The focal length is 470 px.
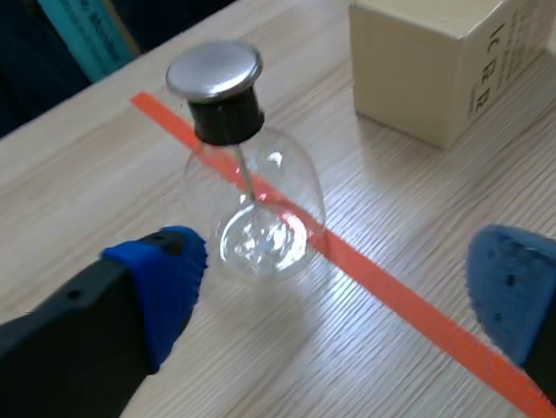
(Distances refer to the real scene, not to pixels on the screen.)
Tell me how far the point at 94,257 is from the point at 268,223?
0.520 ft

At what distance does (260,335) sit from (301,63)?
294 millimetres

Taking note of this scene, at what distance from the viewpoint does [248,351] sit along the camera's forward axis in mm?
301

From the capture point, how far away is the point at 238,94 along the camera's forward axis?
0.782 feet

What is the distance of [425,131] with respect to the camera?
37.7 centimetres

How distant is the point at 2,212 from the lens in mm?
426

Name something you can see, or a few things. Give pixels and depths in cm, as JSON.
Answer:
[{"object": "flask", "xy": [254, 212], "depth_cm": 29.6}]

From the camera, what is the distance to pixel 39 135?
0.488 m

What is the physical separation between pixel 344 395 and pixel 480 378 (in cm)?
8.0

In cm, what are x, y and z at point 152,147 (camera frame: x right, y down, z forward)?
(-11.6, -5.7, 44.4)

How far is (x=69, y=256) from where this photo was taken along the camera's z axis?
380 mm

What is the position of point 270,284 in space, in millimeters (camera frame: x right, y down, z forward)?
(-5, 53, 327)

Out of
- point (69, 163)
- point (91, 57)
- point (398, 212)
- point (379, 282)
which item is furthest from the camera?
point (91, 57)

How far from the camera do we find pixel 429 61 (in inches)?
13.03

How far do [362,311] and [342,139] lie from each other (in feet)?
0.533

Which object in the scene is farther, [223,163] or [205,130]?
[223,163]

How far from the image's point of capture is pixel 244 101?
0.801ft

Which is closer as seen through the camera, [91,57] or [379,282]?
[379,282]
